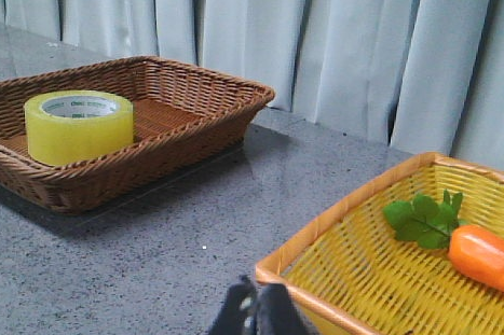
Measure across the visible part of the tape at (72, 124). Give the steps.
Actual span ≈ 10.7 cm
Edge pixels: (26, 131), (133, 121)
Span in pixels = √((133 - 26)² + (131 - 121)²) = 107 px
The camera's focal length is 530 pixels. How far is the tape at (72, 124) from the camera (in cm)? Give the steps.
Depth = focal length · actual span / span in pixels = 530 · 10.7 / 107 = 53.0 cm
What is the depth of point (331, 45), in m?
0.698
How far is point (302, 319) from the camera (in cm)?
32.4
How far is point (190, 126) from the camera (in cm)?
53.6
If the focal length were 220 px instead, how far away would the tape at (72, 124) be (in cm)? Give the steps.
Depth = focal length · actual span / span in pixels = 220 · 10.7 / 107 = 22.0 cm
